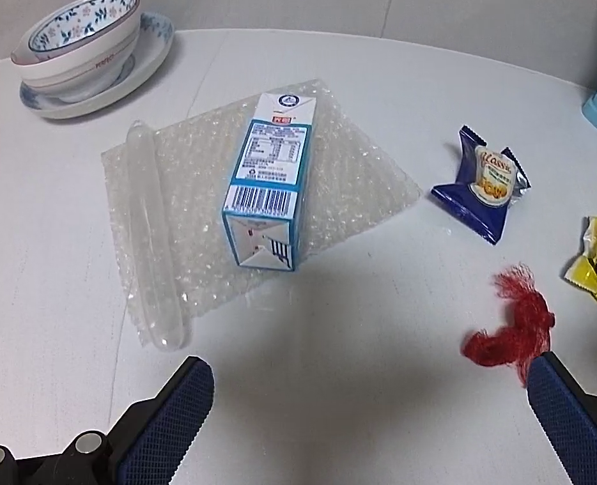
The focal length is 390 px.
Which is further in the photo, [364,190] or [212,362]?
[364,190]

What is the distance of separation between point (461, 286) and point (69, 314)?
29.4 cm

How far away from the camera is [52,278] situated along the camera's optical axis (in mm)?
271

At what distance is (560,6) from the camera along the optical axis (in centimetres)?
34.2

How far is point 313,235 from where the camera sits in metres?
0.290

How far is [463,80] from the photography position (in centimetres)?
40.8

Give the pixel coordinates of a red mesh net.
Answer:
[512,330]

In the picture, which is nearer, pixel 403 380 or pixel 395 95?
pixel 403 380

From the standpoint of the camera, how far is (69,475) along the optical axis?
2.31 inches

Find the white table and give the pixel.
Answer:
(1,282)

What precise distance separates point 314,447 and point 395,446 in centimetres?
5.0

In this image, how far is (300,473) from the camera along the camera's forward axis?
0.681 ft

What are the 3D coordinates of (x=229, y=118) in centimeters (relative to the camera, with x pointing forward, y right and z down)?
(34.8, -6.6, -11.3)

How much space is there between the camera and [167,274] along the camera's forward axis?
27.3 centimetres

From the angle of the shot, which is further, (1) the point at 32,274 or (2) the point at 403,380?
(1) the point at 32,274

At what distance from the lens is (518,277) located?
266mm

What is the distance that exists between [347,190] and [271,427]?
0.615ft

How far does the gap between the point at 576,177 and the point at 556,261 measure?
0.126 meters

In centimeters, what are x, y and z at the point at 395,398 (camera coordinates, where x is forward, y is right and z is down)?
(23.1, 5.9, 9.9)

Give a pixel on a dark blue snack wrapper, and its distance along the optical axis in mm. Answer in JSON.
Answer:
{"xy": [484, 184], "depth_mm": 275}
